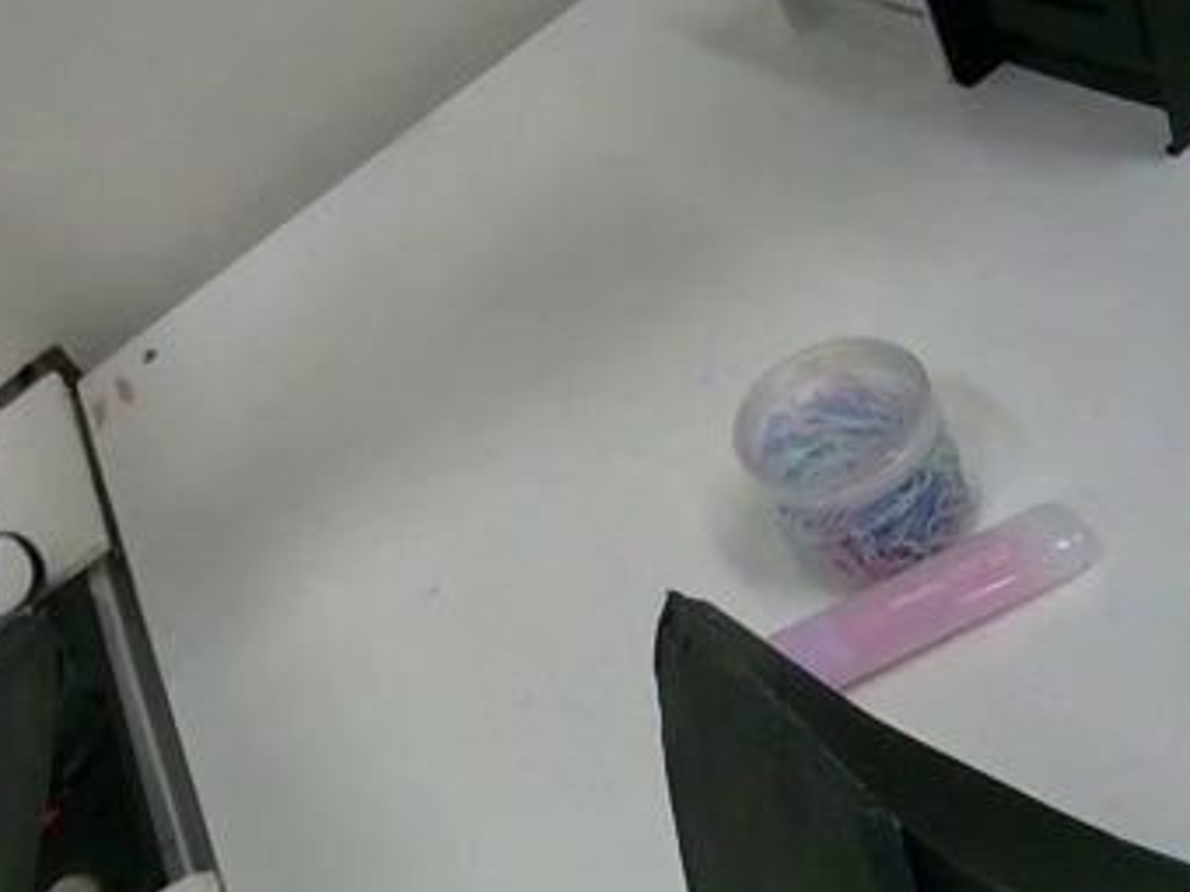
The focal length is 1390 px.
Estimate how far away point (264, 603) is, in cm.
56.9
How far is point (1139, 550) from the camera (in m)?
0.379
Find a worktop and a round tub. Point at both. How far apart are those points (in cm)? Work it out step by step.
Worktop: pixel (435, 487), depth ≈ 55.9 cm
Round tub: pixel (855, 452), depth ≈ 40.0 cm
Offset in the image plane ≈ 11.9 cm
Depth offset = 55.9 - 40.0 = 15.9 cm
Total distance = sqrt(offset in the image plane^2 + depth offset^2) = sqrt(11.9^2 + 15.9^2) = 19.9 cm
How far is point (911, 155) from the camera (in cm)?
53.7
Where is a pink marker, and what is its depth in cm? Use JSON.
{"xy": [932, 599], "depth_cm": 38.9}
